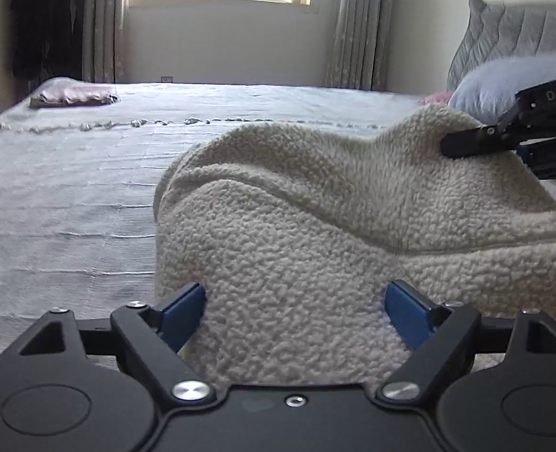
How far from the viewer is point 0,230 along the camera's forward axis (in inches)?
13.47

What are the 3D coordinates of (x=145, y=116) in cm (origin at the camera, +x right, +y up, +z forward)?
(-35.0, 28.2, 85.6)

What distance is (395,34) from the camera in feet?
7.362

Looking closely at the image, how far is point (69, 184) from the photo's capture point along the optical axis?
1.546 ft

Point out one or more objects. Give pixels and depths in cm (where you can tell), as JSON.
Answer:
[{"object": "cream fleece garment", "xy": [327, 215]}, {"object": "small folded cloth", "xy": [71, 98], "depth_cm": 93.7}, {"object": "grey bed", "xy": [38, 186], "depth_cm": 45.4}, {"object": "dark coat", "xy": [47, 4], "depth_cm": 143.6}]

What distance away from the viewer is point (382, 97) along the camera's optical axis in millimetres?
1468

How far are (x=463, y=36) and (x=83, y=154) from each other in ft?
6.484

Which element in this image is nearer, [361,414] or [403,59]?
[361,414]

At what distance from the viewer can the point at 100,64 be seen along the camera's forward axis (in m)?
1.884

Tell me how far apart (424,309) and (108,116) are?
93.6cm

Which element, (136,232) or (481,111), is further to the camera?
(481,111)

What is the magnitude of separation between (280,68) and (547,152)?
7.802 feet

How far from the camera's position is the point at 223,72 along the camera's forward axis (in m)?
2.250

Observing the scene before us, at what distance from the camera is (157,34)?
201.0 centimetres

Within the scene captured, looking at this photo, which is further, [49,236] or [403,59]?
[403,59]

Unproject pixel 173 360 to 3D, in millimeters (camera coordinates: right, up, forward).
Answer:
(-23, -30, 73)

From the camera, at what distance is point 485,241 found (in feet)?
0.467

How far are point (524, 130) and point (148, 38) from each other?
2408 millimetres
